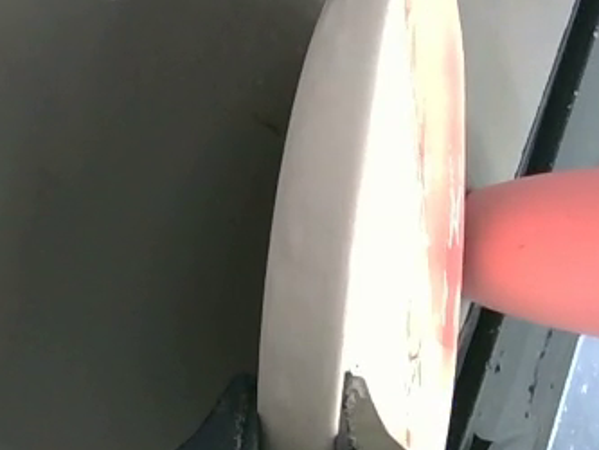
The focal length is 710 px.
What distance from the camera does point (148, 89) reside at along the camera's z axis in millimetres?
175

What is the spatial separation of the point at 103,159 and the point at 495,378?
0.886ft

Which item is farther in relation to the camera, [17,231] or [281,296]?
[17,231]

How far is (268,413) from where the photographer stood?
10.7 cm

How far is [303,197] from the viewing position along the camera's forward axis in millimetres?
112

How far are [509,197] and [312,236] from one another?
0.703 feet

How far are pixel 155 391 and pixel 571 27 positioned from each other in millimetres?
403

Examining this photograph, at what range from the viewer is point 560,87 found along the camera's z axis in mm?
453

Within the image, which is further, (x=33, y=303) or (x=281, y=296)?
(x=33, y=303)

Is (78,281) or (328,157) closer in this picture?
(328,157)

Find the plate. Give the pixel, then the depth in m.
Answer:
[357,213], 0.108 m

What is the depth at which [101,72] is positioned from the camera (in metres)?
0.164

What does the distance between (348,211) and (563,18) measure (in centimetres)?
36.6

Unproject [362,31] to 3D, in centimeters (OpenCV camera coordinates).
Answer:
(1.1, -3.3, 12.4)

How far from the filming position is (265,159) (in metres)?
0.211

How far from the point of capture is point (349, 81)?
0.387ft

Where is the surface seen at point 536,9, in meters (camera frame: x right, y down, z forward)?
(0.126, -0.113, 0.387)

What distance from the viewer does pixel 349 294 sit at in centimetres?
10.6
